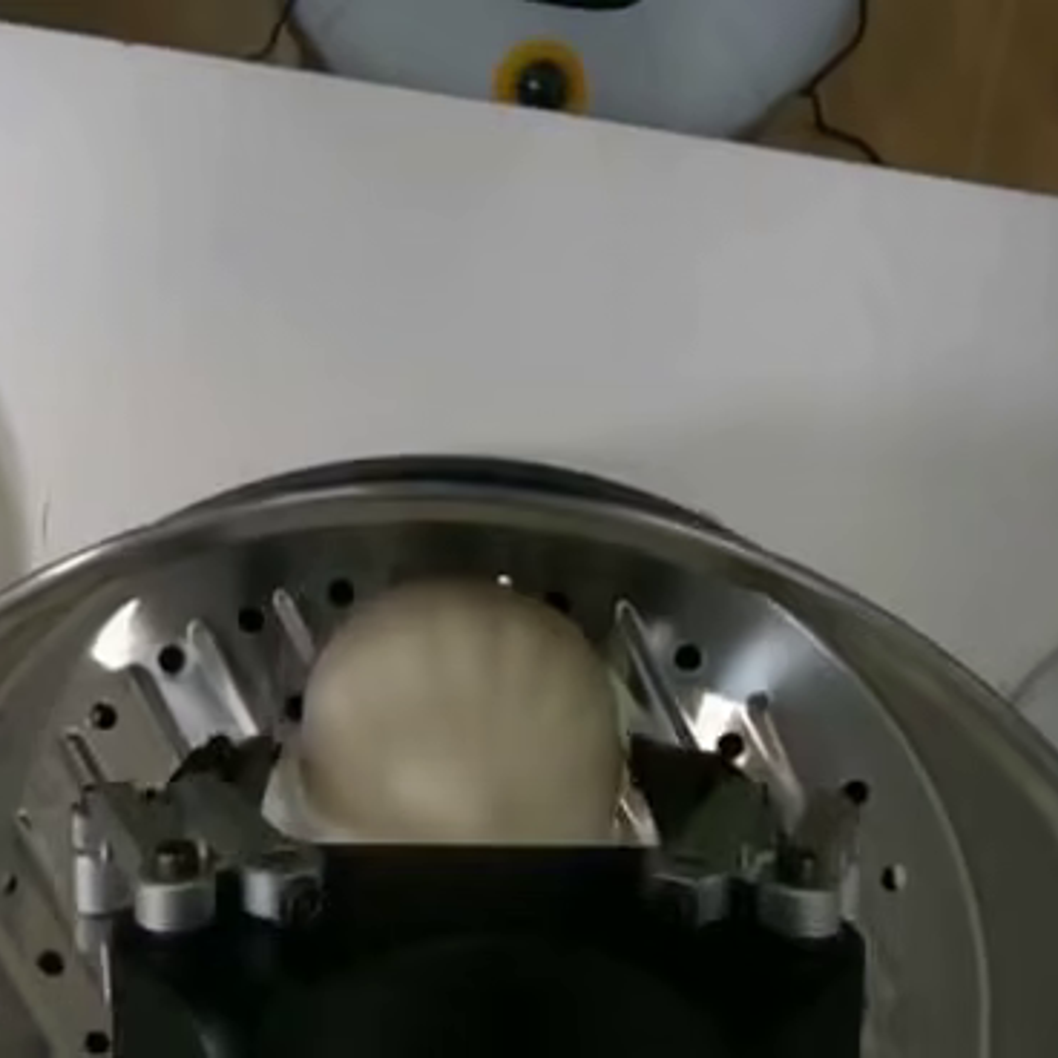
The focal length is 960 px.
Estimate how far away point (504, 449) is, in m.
0.376
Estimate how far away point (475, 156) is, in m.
0.365
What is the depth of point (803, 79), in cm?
84.7
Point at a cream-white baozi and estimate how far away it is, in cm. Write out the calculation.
Location: (452, 714)
Edges: (303, 707), (619, 716)
Span in pixels = sqrt((619 - 303)**2 + (716 - 707)**2) = 316 px
True span ~ 7.8 cm
Depth = focal length * true span / span in pixels = 960 * 7.8 / 316 = 23.7 cm
